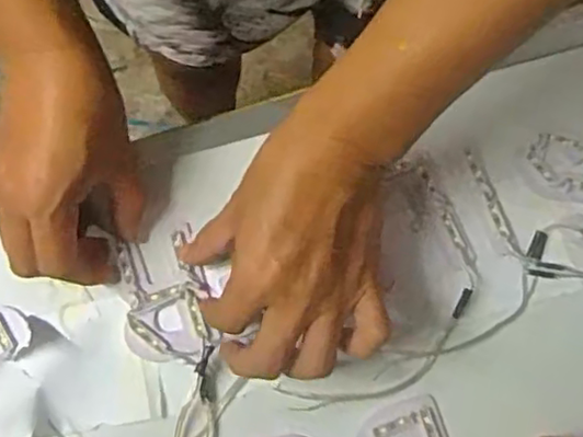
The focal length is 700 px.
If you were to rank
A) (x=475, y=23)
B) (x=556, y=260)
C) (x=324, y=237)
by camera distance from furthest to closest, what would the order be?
(x=556, y=260) → (x=324, y=237) → (x=475, y=23)

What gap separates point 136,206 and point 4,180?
0.268 feet

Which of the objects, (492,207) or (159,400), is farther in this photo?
(492,207)

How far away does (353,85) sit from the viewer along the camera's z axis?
0.348 metres

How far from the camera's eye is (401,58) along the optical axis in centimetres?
33.4

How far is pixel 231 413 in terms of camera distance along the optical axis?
43.0cm

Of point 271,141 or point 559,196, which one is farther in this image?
point 559,196

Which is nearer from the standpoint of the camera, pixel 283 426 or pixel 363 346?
pixel 363 346

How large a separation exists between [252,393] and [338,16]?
401mm

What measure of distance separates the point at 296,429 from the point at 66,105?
23.3cm

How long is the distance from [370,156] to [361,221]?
0.117 ft

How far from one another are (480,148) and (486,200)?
1.41 inches

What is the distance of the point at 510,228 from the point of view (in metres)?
0.469

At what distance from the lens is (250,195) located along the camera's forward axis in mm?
380

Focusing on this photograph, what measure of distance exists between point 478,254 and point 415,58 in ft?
0.578

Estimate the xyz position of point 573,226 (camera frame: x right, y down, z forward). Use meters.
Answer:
(0.182, 0.005, 0.477)

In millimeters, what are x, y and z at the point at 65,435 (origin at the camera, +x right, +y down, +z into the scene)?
(-137, 130, 413)

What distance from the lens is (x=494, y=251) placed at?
1.528ft

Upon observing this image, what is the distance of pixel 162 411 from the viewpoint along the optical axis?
424mm

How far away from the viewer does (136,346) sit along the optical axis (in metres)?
0.431

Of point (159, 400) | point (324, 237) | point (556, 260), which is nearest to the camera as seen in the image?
point (324, 237)

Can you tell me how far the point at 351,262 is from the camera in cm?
37.3

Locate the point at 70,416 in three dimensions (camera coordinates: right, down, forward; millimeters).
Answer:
(-134, 120, 416)
